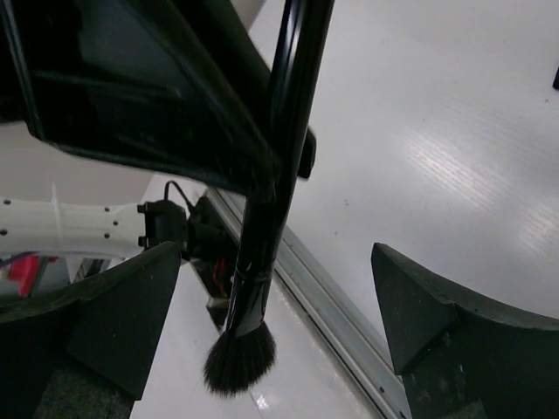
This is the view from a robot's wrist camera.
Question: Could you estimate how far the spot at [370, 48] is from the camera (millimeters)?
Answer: The spot at [370, 48] lies at roughly 448 millimeters from the camera.

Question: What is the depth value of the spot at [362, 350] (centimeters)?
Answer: The depth of the spot at [362, 350] is 39.1 centimeters.

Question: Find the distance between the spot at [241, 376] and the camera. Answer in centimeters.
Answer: The estimated depth of the spot at [241, 376] from the camera is 13.8 centimeters.

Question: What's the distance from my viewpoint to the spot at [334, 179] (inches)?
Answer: Looking through the camera, the spot at [334, 179] is about 17.8 inches away.

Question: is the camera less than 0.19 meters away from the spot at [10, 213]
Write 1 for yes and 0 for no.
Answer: 0

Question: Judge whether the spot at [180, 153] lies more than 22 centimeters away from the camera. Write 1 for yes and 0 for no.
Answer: 0

